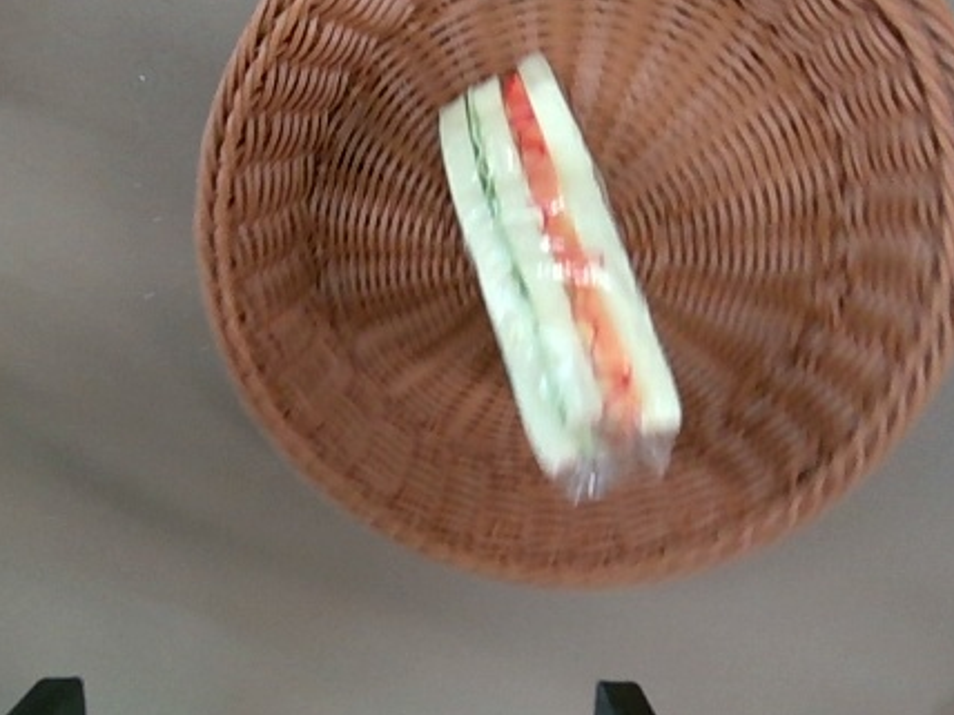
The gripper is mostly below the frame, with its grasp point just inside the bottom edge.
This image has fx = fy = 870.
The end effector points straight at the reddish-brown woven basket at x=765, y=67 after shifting 15cm right and 16cm up.
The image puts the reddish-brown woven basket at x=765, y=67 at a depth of 33cm.
